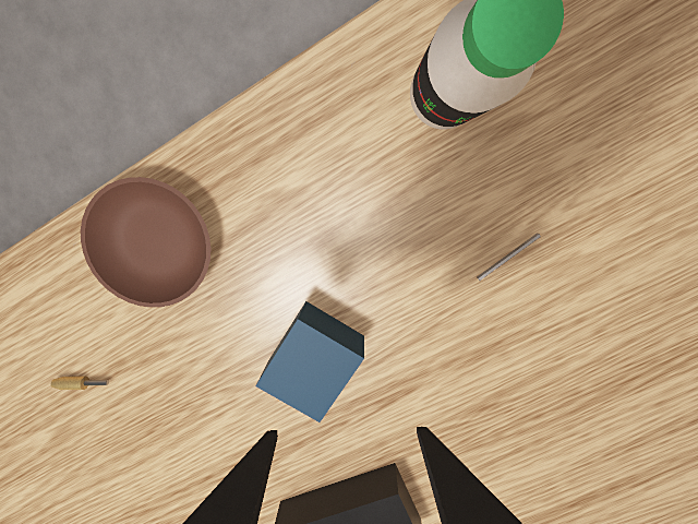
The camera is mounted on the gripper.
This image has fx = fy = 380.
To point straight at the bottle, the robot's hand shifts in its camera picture up.
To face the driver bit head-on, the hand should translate 0.110 metres to the right and 0.059 metres up.
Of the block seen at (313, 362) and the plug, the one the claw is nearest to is the block.
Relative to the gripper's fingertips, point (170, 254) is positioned 0.122 metres to the left, 0.059 metres up and 0.112 metres forward.
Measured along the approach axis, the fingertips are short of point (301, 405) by 0.076 metres.
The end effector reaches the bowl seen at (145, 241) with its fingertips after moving 0.138 metres to the left, 0.068 metres up and 0.112 metres forward.
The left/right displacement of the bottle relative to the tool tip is 0.047 metres to the right.
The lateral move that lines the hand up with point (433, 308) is 0.063 metres to the right.
